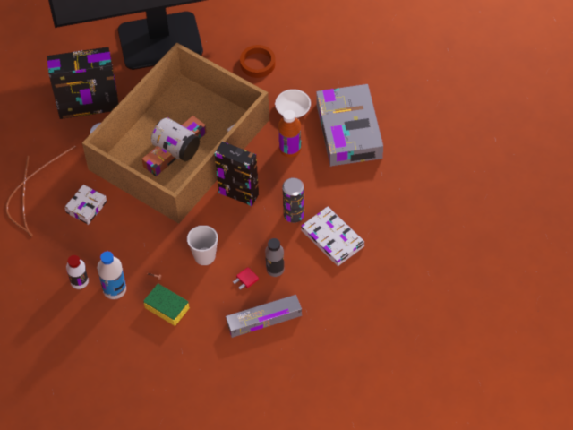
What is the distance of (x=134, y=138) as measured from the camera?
3917mm

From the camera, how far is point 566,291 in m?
3.64

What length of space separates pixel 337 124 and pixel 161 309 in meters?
0.70

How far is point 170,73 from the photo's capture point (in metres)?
3.98

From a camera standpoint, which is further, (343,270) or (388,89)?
(388,89)

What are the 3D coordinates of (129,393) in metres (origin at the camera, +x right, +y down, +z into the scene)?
(-0.375, 0.426, 3.510)

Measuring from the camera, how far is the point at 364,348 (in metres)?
3.56

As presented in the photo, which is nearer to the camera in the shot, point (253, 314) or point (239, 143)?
point (253, 314)

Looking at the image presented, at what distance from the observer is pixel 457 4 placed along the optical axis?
13.632 feet

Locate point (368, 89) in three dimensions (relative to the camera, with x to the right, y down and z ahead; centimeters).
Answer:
(21.9, -33.6, 392.5)

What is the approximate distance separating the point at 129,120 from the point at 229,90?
0.915 ft

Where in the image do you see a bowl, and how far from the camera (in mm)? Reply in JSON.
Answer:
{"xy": [293, 102], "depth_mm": 3971}

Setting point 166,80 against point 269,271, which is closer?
point 269,271

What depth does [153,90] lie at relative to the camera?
394.1 cm

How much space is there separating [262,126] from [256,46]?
0.26 metres

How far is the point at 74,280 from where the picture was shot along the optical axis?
3.64 metres

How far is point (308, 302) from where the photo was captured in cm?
363.7

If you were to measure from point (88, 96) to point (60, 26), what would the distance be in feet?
0.71
